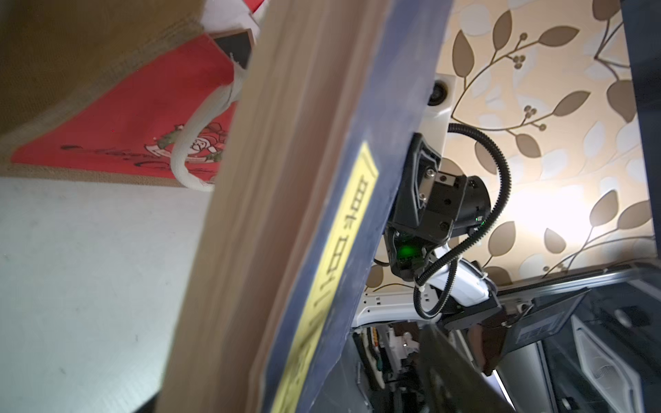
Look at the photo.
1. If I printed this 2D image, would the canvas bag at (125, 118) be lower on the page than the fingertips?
no
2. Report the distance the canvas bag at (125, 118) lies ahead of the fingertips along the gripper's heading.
roughly 0.153 m
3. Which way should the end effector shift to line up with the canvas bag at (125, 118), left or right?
left
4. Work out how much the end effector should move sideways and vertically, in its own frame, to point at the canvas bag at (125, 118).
left: 0.182 m; up: 0.061 m
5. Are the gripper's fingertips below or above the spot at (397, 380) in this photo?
above
